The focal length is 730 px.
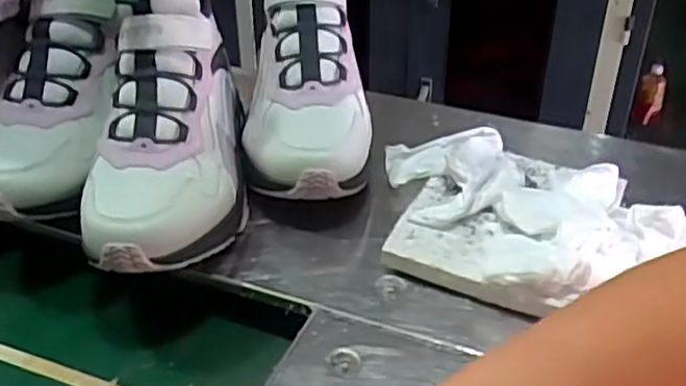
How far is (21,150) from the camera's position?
49.0 centimetres

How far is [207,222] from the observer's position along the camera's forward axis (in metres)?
0.465

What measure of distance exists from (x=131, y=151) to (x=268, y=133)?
0.099m

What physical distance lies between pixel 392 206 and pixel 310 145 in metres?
0.087

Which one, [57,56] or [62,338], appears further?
[57,56]

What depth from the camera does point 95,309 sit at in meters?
0.491

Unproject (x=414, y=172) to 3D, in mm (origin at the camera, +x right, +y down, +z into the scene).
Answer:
(53, -16, 546)

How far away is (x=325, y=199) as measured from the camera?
0.511 m

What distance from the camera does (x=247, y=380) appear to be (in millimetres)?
451

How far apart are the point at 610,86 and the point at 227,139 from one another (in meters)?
1.298

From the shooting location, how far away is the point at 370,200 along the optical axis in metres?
0.553

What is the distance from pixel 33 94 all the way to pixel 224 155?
0.145 meters

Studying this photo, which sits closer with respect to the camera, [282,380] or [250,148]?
[282,380]

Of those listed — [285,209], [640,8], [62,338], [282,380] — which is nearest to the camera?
[282,380]

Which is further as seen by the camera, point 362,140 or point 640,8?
point 640,8

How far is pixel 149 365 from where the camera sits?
1.496ft

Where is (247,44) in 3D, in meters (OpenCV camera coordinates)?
(-0.266, -0.413, 1.998)

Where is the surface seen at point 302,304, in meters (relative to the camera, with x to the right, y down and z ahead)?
(-0.026, 0.070, 0.459)

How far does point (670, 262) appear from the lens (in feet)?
1.121

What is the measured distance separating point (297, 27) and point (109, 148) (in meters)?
0.169

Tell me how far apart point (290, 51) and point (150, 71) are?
0.117 metres

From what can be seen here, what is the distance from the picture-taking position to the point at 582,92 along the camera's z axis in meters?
1.826

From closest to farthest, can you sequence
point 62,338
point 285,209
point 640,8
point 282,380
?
point 282,380 < point 62,338 < point 285,209 < point 640,8
